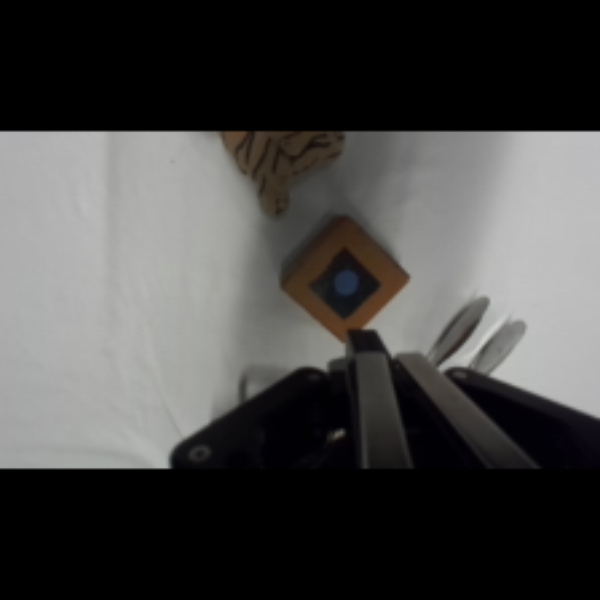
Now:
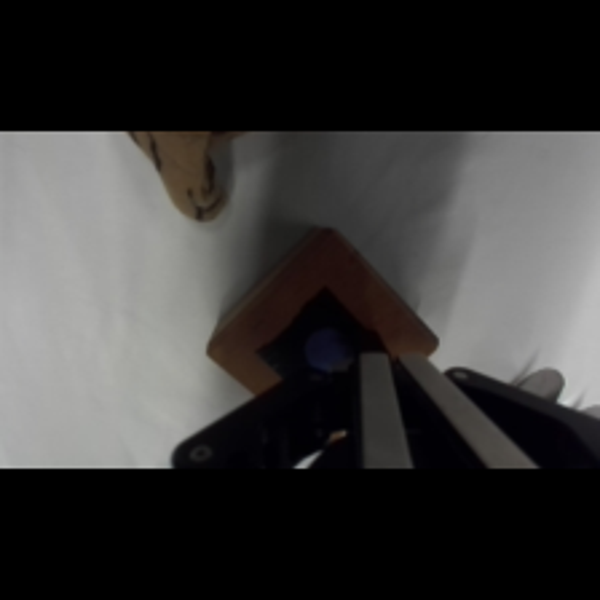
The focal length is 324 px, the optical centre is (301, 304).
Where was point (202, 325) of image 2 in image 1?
[271, 277]
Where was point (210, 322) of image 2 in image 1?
[275, 275]
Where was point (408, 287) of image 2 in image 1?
[393, 249]
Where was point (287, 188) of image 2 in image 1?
[319, 194]
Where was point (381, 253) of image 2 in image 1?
[375, 229]
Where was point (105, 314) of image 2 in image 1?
[216, 272]
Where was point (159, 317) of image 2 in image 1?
[246, 273]
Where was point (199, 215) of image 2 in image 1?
[277, 212]
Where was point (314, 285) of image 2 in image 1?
[338, 246]
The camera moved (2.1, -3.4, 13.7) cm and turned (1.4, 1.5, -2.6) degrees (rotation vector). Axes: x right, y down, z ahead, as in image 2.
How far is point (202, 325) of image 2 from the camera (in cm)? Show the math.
In image 1: (271, 277)
Lens distortion: small
Corrected for the turn = (271, 277) rotated by (-1.4, -1.5, 2.6) degrees = (264, 283)
Disparity in x = 264 - 202 = 62 px
Pixels from centre = 264 - 301 = -37 px
Depth = (focal length * move right - pixels from centre * move ahead) / disparity = (324 * 2.1 - (-37) * 13.7) / 62 = (680.4 - (-506.9)) / 62 = 1187.3 / 62 = 19.1 cm
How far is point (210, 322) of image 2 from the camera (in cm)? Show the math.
In image 1: (275, 275)
Lens distortion: small
Corrected for the turn = (275, 275) rotated by (-1.4, -1.5, 2.6) degrees = (268, 282)
Disparity in x = 268 - 210 = 58 px
Pixels from centre = 268 - 301 = -33 px
Depth = (focal length * move right - pixels from centre * move ahead) / disparity = (324 * 2.1 - (-33) * 13.7) / 58 = (680.4 - (-452.1)) / 58 = 1132.5 / 58 = 19.5 cm
